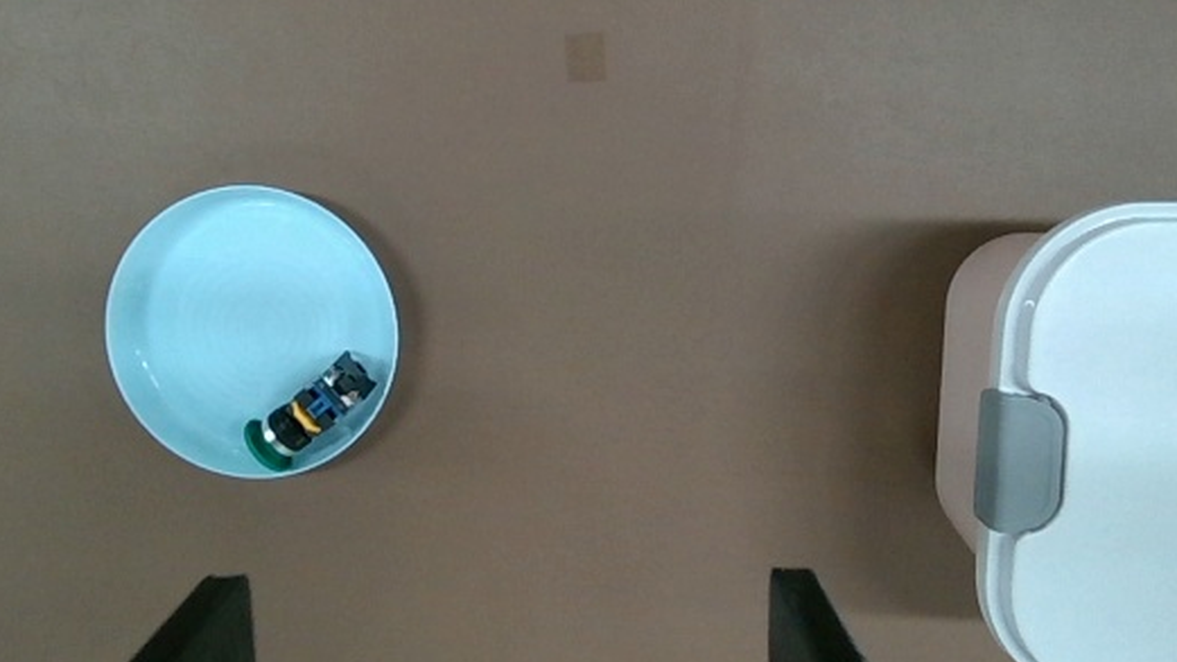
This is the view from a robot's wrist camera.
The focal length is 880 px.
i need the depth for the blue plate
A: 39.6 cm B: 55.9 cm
B: 55.9 cm
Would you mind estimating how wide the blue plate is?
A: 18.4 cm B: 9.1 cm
A: 18.4 cm
